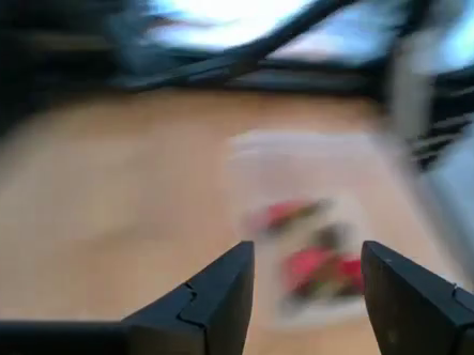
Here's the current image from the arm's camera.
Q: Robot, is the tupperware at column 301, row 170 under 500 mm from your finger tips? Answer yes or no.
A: yes
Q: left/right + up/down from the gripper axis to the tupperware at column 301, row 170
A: right by 15 mm, down by 52 mm
